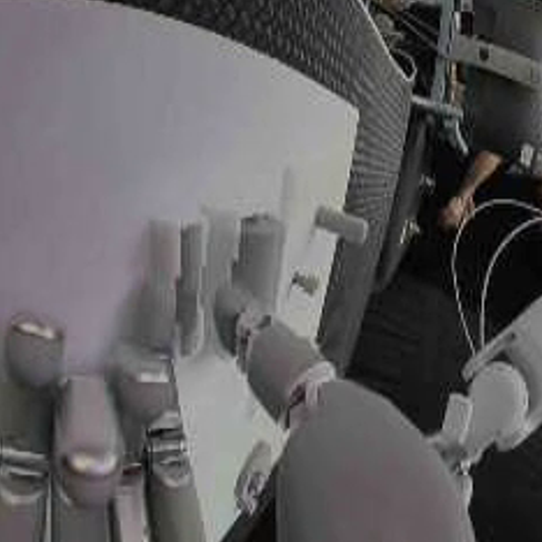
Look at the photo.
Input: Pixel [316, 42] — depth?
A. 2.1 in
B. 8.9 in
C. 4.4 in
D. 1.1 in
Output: B. 8.9 in
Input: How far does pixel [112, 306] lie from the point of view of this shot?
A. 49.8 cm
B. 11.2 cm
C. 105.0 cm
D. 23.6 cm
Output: B. 11.2 cm
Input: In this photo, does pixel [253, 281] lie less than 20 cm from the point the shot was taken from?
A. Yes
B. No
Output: A. Yes
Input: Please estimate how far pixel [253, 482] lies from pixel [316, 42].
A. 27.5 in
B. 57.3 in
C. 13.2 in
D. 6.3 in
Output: C. 13.2 in
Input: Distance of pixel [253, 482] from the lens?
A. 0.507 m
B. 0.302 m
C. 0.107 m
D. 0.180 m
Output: B. 0.302 m
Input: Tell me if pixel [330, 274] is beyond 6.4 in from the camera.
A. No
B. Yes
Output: B. Yes
